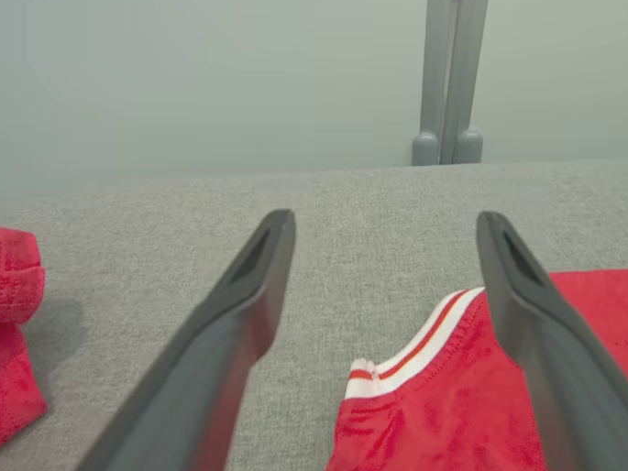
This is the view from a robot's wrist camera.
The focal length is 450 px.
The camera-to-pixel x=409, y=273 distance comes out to 0.250 meters.
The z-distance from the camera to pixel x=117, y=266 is 0.282 meters.
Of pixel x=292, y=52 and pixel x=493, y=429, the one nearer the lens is pixel x=493, y=429.
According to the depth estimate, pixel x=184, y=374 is 0.070 meters from the camera.
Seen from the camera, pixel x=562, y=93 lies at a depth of 0.593 meters.
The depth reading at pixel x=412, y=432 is 0.171 meters.
